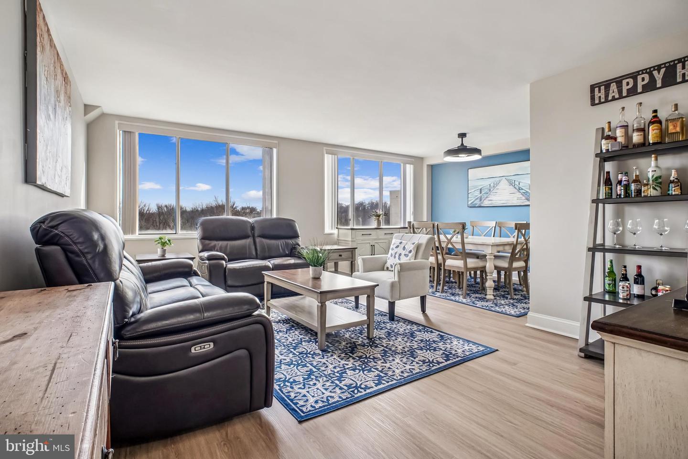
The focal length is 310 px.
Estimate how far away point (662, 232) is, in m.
2.215
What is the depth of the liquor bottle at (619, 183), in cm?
234.3
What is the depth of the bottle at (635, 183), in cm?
228.6
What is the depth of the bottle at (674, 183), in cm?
218.4
